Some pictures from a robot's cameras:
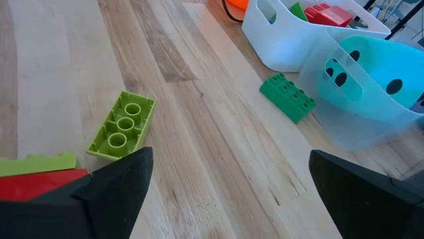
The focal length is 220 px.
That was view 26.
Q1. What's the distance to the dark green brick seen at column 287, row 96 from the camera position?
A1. 0.258 m.

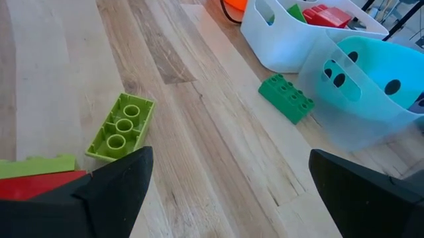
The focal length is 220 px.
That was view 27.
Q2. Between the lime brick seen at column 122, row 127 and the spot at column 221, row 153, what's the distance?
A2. 0.092 m.

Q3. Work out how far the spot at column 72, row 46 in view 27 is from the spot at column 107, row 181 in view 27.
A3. 0.234 m.

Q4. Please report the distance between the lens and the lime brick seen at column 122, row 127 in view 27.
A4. 0.176 m.

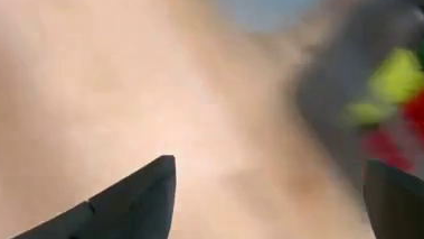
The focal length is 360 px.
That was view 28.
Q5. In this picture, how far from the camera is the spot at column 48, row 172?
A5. 0.193 m.

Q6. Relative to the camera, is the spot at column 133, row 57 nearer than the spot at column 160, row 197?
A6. No.

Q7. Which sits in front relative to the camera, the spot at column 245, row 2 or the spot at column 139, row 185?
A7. The spot at column 139, row 185.

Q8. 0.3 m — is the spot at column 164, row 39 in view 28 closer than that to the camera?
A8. Yes.

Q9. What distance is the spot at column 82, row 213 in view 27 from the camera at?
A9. 0.058 m.

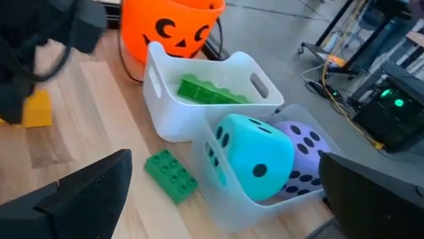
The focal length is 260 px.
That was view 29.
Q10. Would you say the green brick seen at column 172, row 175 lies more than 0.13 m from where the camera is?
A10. Yes.

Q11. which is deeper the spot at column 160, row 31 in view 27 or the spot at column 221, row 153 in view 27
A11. The spot at column 160, row 31 in view 27.

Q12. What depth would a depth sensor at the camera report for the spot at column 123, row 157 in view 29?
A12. 0.097 m.

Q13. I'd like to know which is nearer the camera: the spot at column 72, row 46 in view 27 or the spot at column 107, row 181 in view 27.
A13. The spot at column 107, row 181 in view 27.

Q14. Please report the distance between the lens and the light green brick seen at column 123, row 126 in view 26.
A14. 0.177 m.

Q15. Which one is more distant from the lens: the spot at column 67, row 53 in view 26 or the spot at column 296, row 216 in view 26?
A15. The spot at column 67, row 53 in view 26.

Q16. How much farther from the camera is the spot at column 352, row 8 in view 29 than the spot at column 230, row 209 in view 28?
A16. 3.090 m.

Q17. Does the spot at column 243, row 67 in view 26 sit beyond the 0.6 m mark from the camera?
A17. No.

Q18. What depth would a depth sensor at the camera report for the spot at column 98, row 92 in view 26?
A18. 0.209 m.

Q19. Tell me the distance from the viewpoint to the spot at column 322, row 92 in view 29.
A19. 2.771 m.

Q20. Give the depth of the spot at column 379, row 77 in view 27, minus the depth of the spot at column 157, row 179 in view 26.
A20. 0.046 m.

